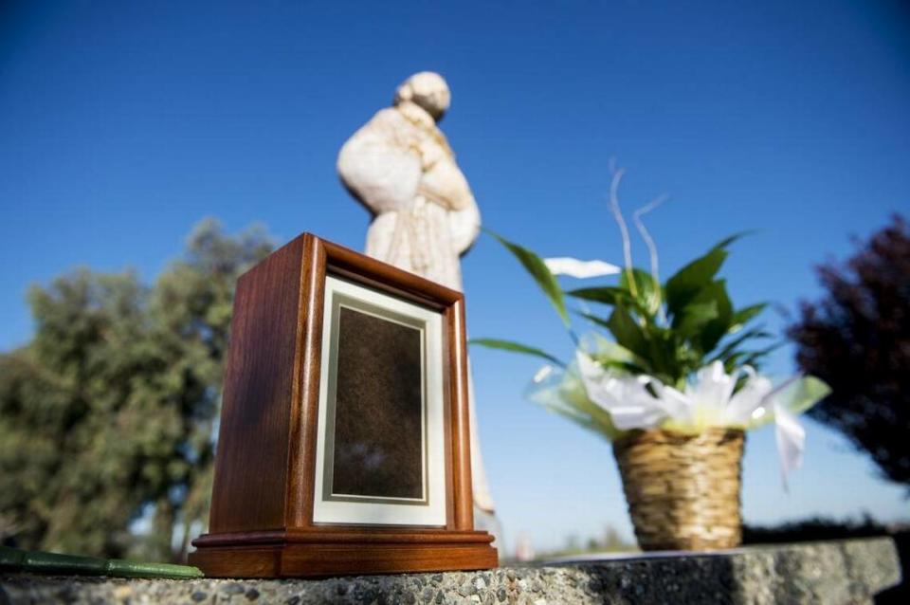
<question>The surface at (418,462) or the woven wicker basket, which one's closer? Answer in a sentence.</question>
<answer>Between the surface at (418,462) and the woven wicker basket, the nearer to the camera turns out to be the surface at (418,462).</answer>
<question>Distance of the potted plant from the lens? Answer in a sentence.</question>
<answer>In camera coordinates, the potted plant has a depth of 71.8 cm.</answer>
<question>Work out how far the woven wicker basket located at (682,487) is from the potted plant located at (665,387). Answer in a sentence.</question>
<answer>A straight line from the woven wicker basket located at (682,487) to the potted plant located at (665,387) would be 10.8 cm long.</answer>
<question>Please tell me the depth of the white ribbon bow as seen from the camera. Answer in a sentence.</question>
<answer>The white ribbon bow is at a depth of 73.4 cm.</answer>
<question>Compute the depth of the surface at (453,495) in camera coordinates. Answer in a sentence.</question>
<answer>The distance from the camera to the surface at (453,495) is 48.8 cm.</answer>
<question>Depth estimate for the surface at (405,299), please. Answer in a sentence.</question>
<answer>The distance from the camera to the surface at (405,299) is 51.6 cm.</answer>
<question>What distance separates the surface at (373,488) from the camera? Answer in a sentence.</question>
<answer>In camera coordinates, the surface at (373,488) has a depth of 45.1 cm.</answer>
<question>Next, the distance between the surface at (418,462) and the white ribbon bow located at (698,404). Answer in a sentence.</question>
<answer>The estimated distance from the white ribbon bow located at (698,404) to the surface at (418,462) is 38.4 cm.</answer>
